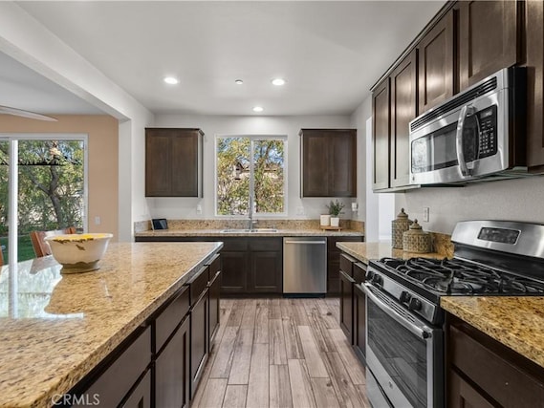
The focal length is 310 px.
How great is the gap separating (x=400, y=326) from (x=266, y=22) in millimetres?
2162

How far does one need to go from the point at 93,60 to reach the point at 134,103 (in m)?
1.10

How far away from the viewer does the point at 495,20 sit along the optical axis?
1373mm

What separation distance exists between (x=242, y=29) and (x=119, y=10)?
0.85 meters

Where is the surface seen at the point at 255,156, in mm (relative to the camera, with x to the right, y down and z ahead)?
(-253, -747, 4802)

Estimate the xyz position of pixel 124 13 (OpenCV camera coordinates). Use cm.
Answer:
(-103, -133, 215)

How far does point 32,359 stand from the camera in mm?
654

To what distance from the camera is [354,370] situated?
2306 mm

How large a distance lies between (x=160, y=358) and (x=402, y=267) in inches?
50.3

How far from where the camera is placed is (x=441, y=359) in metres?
1.20

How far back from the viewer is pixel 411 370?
1394mm

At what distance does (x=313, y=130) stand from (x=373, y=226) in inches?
61.7

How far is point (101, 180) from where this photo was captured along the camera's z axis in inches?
179

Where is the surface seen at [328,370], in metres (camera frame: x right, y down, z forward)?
(0.42, 1.25, 2.31)

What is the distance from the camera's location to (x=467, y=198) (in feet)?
6.71

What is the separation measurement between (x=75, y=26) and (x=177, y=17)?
2.63 feet

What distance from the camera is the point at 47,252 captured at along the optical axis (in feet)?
7.21

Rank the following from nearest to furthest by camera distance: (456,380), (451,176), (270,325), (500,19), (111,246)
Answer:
(456,380)
(500,19)
(451,176)
(111,246)
(270,325)

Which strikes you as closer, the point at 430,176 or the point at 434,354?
the point at 434,354

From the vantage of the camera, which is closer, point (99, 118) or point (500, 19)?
point (500, 19)

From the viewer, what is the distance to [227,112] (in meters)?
4.48

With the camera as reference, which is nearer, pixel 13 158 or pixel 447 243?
pixel 447 243

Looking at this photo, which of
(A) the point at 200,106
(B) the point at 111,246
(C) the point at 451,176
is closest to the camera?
(C) the point at 451,176
